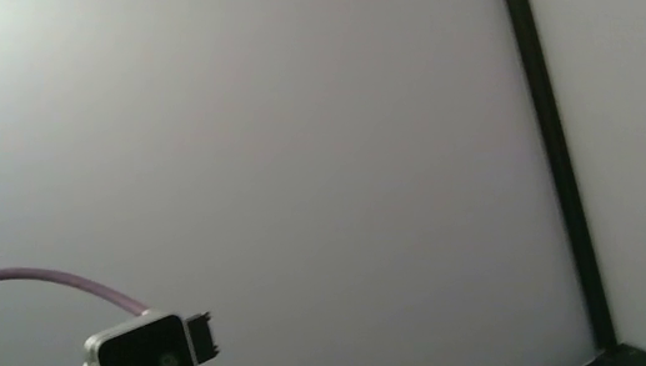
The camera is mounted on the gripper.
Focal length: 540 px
Measured in 3D, the distance from the spot at pixel (320, 287) to the spot at pixel (198, 217) is 8 in.
Judging by eye, the spot at pixel (163, 279) is 28 in from the camera.
The estimated distance from the spot at pixel (84, 70) to the spot at pixel (163, 279) is 11 in.
The estimated distance from the spot at pixel (160, 148) to the spot at pixel (98, 58) is 5 in.
